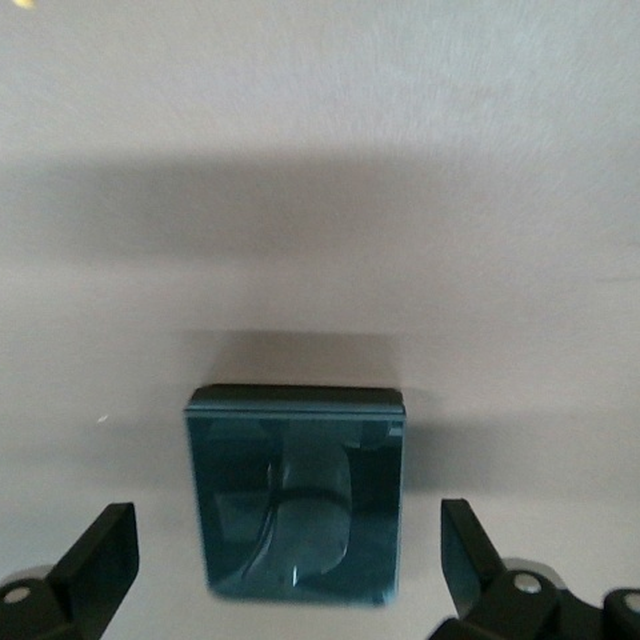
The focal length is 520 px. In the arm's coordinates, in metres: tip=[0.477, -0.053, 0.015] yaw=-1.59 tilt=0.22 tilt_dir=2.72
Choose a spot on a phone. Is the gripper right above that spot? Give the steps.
Phone: at (296, 495)
Spot straight below the gripper: (293, 491)
Offset right in the picture ≈ 0.001 m
Offset up in the picture ≈ -0.001 m
Picture right, in the arm's axes = (cos(yaw), sin(yaw)) = (cos(-1.59), sin(-1.59)) = (-0.019, -1.000)
Picture up, in the arm's axes = (-sin(yaw), cos(yaw)) = (1.000, -0.019)
Move = offset right * picture right + offset up * picture up = 0.001 * (-0.019, -1.000) + (-0.001) * (1.000, -0.019) = (-0.001, -0.001) m
Goal = tip + move = (0.477, -0.053) + (-0.001, -0.001) = (0.476, -0.054) m
Length of the move = sqrt((-0.001)^2 + (-0.001)^2) = 0.001 m
Lined up (within 0.02 m)? 0.001 < 0.02, so yes
